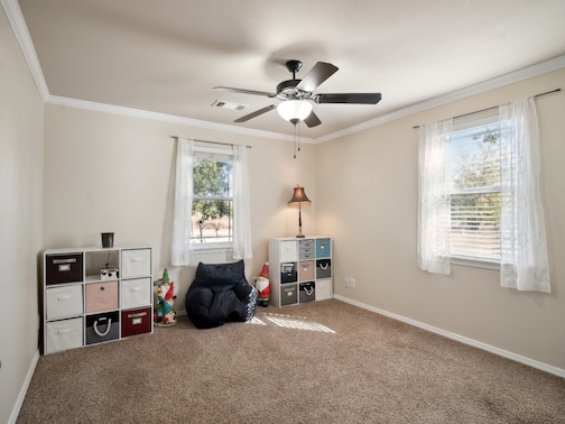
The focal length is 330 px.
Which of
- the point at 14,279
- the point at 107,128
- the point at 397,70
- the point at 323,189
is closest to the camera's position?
the point at 14,279

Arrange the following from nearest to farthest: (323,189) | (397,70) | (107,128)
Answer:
(397,70), (107,128), (323,189)

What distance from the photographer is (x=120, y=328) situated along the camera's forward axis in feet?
11.0

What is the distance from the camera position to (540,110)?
9.23 feet

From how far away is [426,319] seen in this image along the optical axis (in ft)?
12.2

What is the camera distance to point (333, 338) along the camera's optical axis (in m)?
3.41

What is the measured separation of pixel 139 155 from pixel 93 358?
89.2 inches

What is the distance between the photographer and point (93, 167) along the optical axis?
3669 mm

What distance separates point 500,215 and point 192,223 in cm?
343

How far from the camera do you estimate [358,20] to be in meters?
2.18

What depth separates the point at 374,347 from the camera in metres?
3.20

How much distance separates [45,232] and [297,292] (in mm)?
3146

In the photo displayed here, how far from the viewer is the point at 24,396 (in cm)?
225

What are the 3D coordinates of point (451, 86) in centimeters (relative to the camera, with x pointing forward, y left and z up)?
(328, -166, 123)

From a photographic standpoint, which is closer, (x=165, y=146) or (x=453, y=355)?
(x=453, y=355)

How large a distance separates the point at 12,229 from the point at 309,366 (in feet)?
7.90

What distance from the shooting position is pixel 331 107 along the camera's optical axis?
3806mm

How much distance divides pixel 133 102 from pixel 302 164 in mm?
2619

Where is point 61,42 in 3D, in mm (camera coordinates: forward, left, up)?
(2375, 1624, 1245)

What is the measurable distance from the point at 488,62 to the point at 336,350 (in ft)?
9.30

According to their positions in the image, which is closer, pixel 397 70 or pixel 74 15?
pixel 74 15

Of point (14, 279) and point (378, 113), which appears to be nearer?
point (14, 279)

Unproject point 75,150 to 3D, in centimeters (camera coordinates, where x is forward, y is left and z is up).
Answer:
(356, 228, 67)
